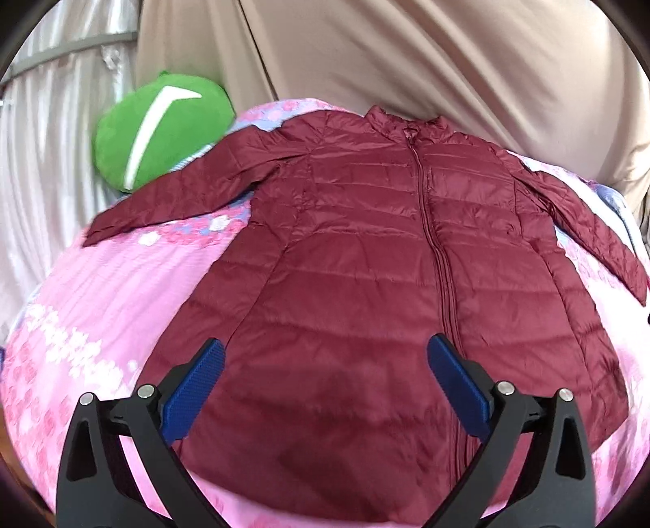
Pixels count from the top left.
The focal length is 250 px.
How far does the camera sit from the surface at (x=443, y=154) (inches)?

~16 inches

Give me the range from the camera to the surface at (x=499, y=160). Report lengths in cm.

~38 centimeters

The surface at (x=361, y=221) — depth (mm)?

~304 millimeters

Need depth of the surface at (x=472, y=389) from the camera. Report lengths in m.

~0.07 meters

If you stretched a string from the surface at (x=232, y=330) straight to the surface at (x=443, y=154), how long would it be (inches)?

~18 inches

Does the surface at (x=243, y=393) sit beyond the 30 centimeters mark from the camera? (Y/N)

N

